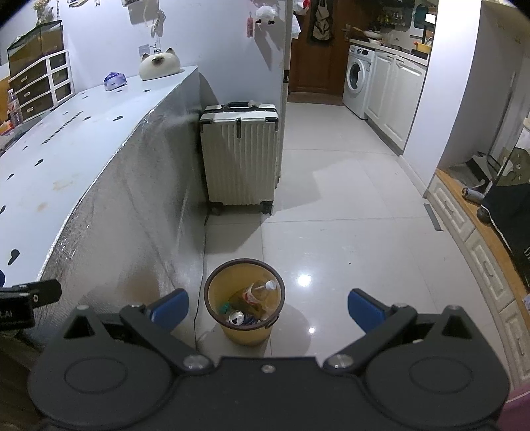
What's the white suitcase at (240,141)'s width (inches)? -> about 13.8 inches
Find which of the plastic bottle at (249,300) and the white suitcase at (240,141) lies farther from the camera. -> the white suitcase
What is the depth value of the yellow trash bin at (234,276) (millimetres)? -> about 842 millimetres
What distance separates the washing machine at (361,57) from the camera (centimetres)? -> about 207.6 centimetres
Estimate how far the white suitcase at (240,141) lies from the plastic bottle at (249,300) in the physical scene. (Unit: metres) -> about 0.662 metres
